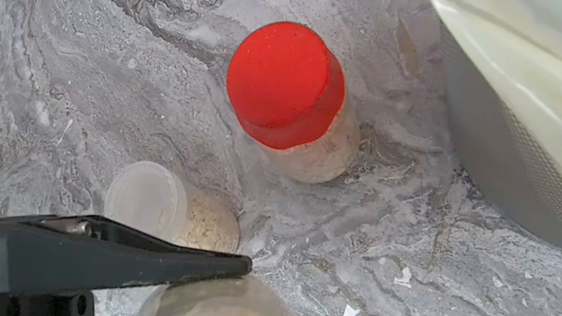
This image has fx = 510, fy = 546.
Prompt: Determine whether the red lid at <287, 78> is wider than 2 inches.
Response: Yes.

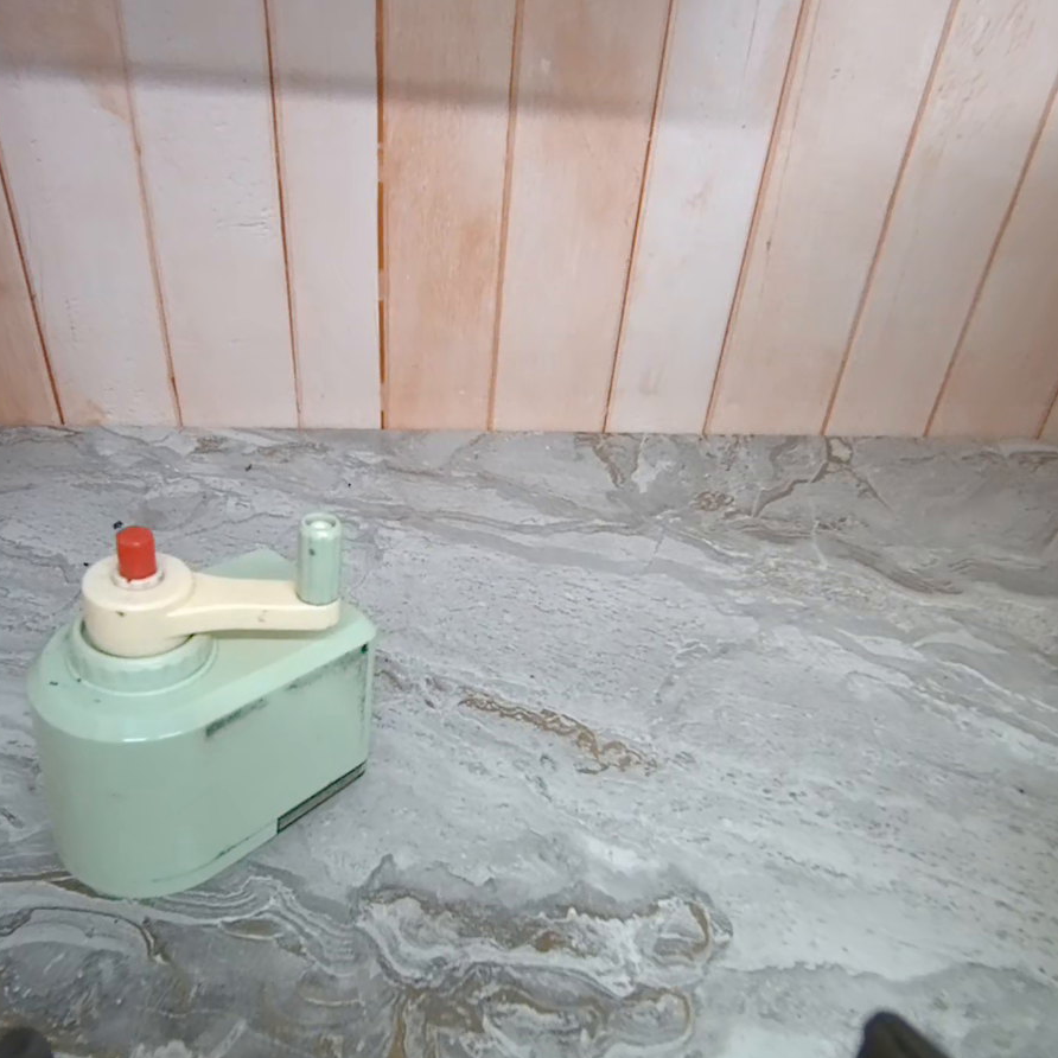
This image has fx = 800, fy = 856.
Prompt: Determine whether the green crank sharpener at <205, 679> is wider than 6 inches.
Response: No.

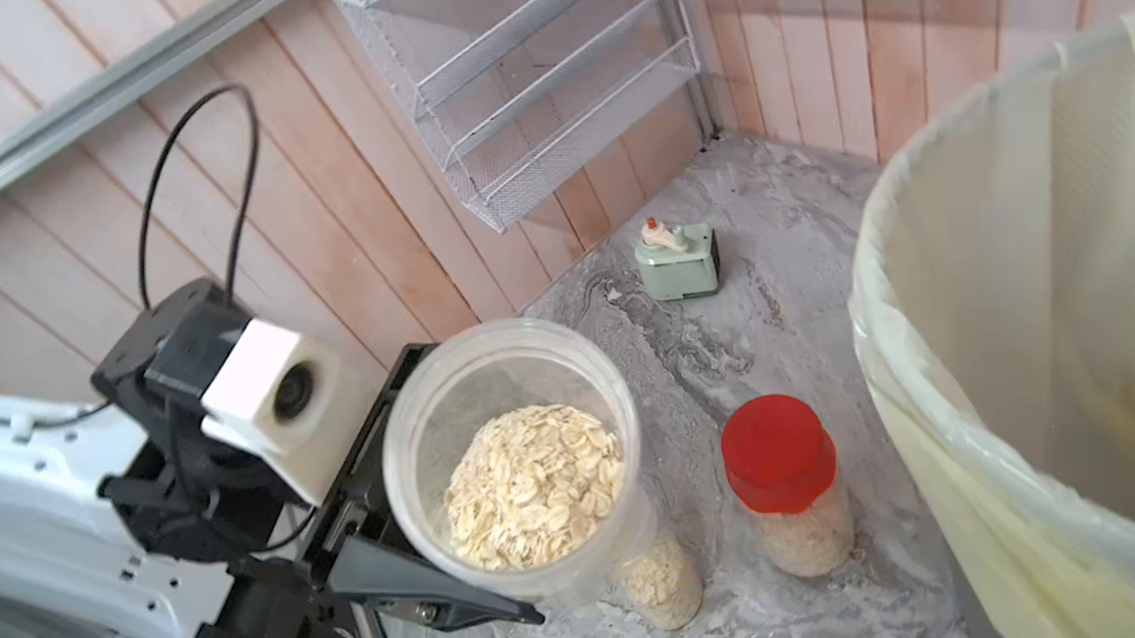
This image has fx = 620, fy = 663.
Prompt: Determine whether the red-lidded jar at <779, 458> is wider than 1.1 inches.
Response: Yes.

